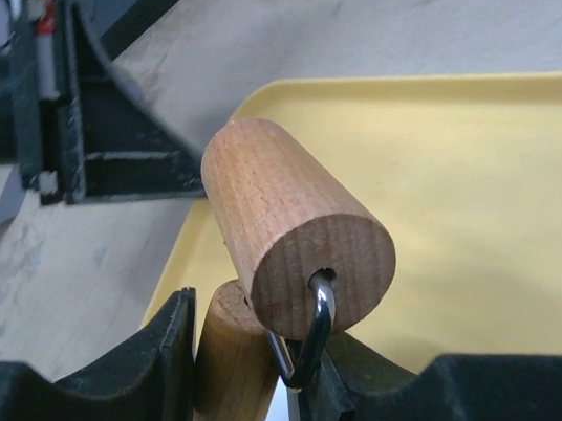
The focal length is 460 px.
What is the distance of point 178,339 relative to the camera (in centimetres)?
9.7

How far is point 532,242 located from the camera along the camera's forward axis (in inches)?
6.35

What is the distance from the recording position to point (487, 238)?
6.70 inches

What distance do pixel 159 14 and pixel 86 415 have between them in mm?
427

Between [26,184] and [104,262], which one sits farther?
[104,262]

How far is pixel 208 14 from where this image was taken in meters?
0.36

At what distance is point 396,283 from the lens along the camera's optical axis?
0.606 feet

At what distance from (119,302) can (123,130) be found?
0.12 m

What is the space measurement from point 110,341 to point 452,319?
21.3 cm

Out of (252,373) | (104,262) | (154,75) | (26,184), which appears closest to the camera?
(252,373)

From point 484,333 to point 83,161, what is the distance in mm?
186

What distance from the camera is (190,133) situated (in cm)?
31.3

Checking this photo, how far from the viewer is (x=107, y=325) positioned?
293 mm

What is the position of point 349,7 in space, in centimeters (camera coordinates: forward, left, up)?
(26.2, -3.9, 11.5)

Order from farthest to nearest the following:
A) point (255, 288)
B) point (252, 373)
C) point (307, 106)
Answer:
1. point (307, 106)
2. point (252, 373)
3. point (255, 288)

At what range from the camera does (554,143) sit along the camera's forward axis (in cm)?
16.8

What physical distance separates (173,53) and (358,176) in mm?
230

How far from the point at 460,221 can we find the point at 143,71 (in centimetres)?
31.3

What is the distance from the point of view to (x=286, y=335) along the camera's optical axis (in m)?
0.09

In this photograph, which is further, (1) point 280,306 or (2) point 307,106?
(2) point 307,106

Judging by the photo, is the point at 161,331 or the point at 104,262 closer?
the point at 161,331

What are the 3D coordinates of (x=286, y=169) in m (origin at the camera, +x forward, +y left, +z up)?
(0.103, -0.001, 0.009)

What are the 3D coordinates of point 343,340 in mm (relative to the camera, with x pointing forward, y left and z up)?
(97, -13, -28)
